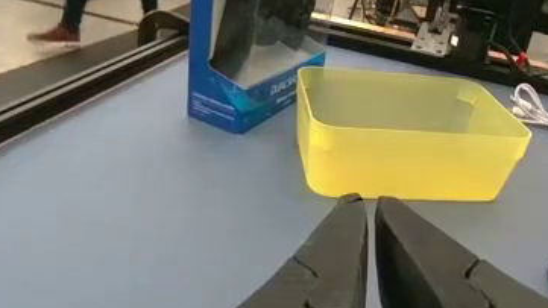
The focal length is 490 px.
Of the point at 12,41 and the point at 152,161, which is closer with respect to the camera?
the point at 152,161

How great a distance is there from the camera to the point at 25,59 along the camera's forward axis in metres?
2.767

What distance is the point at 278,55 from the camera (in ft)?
1.854

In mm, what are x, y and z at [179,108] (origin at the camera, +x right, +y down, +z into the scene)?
(-105, -52, 570)

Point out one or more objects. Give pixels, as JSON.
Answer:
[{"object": "shallow yellow bin", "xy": [407, 129]}]

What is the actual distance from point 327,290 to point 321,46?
0.597 m

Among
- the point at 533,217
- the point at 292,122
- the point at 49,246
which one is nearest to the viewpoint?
the point at 49,246

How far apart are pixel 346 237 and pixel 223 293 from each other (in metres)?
0.264

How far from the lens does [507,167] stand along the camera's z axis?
1.424 ft

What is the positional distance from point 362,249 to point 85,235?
0.333m

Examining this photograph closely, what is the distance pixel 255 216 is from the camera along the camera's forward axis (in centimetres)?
41.1

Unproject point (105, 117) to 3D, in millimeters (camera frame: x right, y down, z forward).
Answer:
(-175, -39, 535)

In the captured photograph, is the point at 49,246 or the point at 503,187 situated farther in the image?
the point at 503,187

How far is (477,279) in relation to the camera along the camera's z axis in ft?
0.216

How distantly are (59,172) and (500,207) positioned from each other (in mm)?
402

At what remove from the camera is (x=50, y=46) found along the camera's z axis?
2.979 meters

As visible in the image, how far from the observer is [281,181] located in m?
0.462

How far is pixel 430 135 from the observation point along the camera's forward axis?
405 millimetres
